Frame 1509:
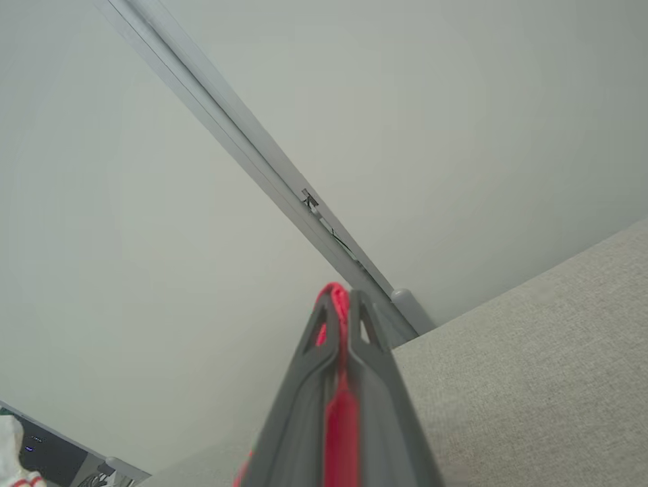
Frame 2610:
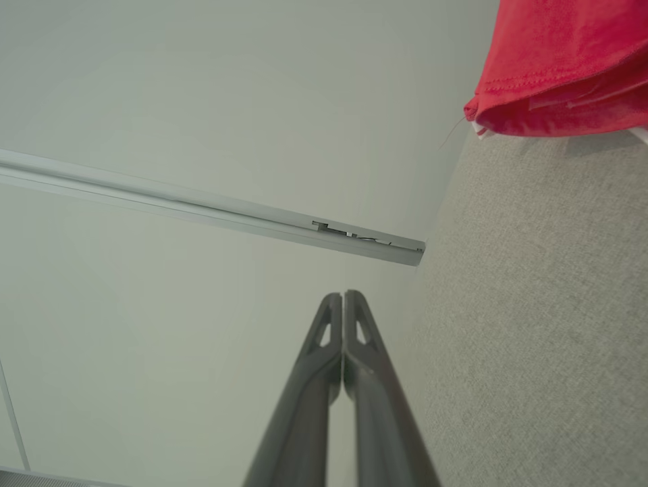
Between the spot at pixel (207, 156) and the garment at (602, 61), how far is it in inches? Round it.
about 26 inches
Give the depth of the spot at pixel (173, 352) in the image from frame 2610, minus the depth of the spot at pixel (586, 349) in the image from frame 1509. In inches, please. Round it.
25 inches
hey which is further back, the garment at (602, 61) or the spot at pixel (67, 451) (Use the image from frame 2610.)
the spot at pixel (67, 451)
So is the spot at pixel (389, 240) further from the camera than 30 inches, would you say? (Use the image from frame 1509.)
no
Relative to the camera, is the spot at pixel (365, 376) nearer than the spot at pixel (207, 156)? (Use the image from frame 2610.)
yes
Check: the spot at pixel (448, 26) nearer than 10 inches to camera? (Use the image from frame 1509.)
no
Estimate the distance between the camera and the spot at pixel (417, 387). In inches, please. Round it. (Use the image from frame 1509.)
about 12 inches
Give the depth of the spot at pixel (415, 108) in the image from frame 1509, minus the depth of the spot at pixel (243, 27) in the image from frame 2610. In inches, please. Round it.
-5 inches
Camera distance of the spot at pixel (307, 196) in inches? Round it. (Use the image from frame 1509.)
about 22 inches
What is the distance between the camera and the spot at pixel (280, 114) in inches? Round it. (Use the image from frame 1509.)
about 20 inches
